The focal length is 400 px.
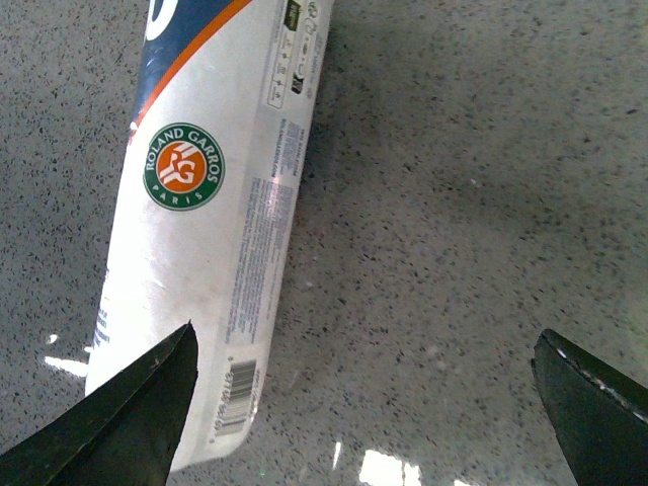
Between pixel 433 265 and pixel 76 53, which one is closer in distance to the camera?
pixel 433 265

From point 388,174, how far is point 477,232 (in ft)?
0.166

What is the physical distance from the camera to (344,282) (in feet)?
0.669

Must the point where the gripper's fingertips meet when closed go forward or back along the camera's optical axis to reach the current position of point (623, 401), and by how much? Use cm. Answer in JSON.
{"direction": "back", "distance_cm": 2.7}

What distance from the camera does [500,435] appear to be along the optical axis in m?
0.187

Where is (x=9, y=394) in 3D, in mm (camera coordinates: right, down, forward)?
(-197, 92, 251)

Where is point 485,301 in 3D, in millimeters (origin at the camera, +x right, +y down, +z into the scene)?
(76, 25, 189)

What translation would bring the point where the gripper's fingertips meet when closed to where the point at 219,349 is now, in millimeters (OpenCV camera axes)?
(-47, 16, 51)

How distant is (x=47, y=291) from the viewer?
9.56 inches

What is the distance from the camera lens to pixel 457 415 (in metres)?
0.192

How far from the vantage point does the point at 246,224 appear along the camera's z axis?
5.93 inches

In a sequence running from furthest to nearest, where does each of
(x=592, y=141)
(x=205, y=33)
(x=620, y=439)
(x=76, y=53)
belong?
(x=76, y=53), (x=592, y=141), (x=205, y=33), (x=620, y=439)

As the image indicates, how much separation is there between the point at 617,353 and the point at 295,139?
0.168m

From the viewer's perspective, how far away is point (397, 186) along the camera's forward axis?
197 mm

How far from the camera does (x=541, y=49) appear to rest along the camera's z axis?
18.3cm

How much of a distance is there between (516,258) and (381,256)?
2.46 inches

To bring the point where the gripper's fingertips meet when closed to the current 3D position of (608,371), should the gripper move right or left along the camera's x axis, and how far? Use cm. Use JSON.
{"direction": "right", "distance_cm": 5.0}

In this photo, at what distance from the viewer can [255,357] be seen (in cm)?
16.6

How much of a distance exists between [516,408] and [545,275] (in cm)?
6.3

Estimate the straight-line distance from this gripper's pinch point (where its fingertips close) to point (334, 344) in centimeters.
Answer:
10.8

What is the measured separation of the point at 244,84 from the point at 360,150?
0.247 feet

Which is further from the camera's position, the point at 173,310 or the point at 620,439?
the point at 173,310

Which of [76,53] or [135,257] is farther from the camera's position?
[76,53]

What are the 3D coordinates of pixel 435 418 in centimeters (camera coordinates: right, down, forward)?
(5.4, 8.3, 19.4)

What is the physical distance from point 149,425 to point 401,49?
0.192 m

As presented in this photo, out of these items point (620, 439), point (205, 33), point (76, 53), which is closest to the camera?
point (620, 439)

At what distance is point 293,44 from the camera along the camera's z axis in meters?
0.151
